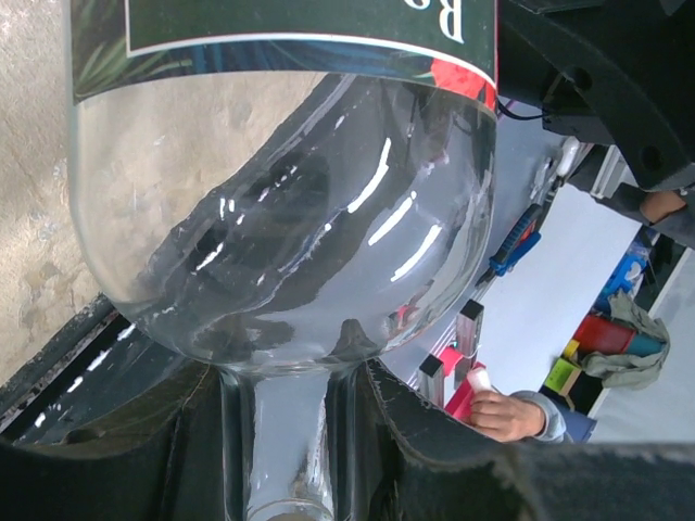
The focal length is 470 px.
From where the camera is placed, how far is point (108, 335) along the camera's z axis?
21.2 centimetres

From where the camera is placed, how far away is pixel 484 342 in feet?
8.01

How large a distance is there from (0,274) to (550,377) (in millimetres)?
2542

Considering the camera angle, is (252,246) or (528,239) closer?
(252,246)

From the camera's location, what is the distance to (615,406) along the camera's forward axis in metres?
2.41

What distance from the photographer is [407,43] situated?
71 millimetres

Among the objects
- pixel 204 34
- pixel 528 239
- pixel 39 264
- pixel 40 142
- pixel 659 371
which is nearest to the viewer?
pixel 204 34

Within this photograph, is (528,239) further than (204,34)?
Yes

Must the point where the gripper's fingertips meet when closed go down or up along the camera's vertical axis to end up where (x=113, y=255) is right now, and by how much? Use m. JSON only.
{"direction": "up", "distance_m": 0.026}

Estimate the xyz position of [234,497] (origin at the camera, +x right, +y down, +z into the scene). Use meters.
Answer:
(-0.026, 0.054, 0.105)

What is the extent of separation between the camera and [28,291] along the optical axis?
17.0 cm

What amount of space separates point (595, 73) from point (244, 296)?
0.13 m

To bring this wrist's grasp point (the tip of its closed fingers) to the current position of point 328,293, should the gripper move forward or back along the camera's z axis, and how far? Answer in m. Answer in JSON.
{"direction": "back", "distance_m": 0.069}

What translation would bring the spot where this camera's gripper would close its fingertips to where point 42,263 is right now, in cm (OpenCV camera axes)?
(-9.9, -2.4, 2.2)

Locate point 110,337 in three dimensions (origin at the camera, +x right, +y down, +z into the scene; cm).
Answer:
(-11.2, 3.6, 21.2)

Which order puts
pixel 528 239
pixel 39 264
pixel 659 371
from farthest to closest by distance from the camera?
pixel 659 371 > pixel 528 239 > pixel 39 264

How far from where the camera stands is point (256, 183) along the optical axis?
7.2 cm

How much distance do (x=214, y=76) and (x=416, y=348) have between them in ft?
2.00

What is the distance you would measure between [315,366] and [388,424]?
0.068 feet

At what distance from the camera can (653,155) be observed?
5.70 inches

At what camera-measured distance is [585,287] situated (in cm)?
251.9

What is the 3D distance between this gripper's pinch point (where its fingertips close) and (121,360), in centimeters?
12.2

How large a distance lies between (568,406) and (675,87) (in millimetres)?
2530

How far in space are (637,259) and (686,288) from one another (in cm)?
30.0

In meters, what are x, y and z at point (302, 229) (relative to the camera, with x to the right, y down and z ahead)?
(-0.007, -0.005, 0.074)

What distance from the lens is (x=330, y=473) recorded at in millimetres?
109
